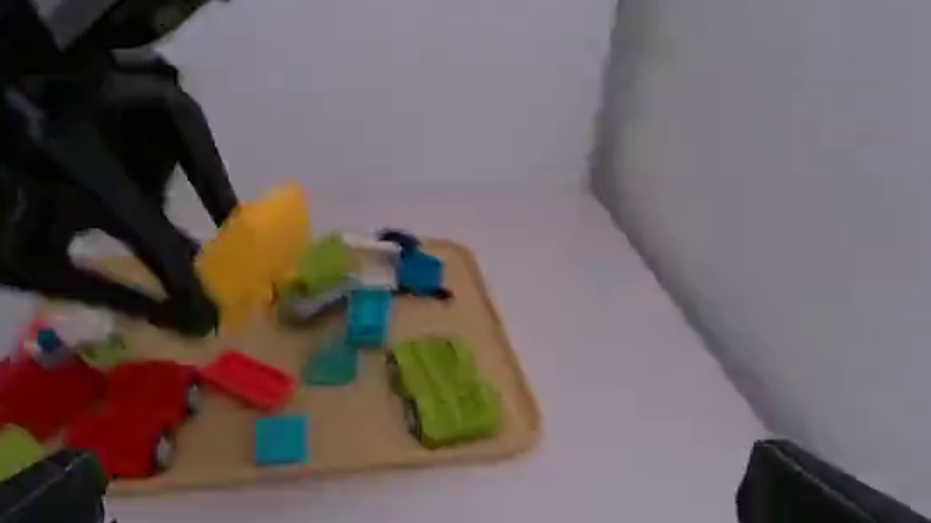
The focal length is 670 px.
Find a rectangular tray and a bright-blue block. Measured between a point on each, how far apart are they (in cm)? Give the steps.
Rectangular tray: pixel (357, 419), depth ≈ 46.8 cm
Bright-blue block: pixel (277, 433), depth ≈ 42.6 cm
Offset across the image ≈ 4.7 cm
Depth offset = 46.8 - 42.6 = 4.2 cm
Distance = √(offset across the image² + depth offset²) = √(4.7² + 4.2²) = 6.3 cm
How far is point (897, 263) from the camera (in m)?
0.399
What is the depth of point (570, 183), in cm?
80.7
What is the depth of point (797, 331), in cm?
48.5
